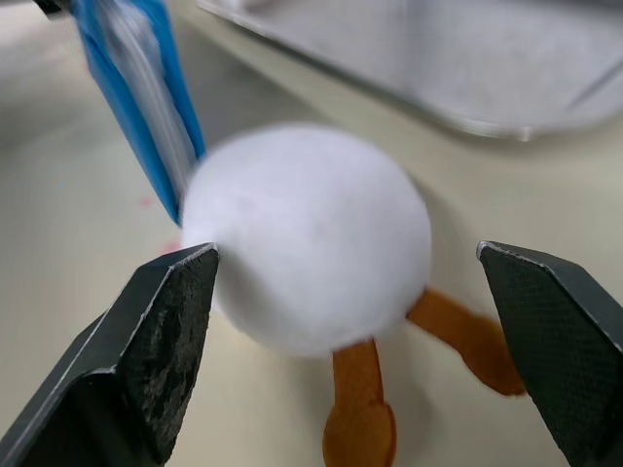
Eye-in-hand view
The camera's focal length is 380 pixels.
What depth does the camera see the point at (x=166, y=27) at, in centimeters? Round it. Answer in JSON.
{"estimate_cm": 13}
Need depth of the point at (x=153, y=57) from the camera. Give it in centimeters. Round it. Answer in JSON.
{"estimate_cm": 13}
depth of the point at (x=353, y=261)
Give it in centimeters. Round it. Answer in JSON.
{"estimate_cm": 9}
how far away is the point at (x=156, y=120) from the point at (x=282, y=193)
Give it in centimeters. Round it. Answer in JSON.
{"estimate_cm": 7}
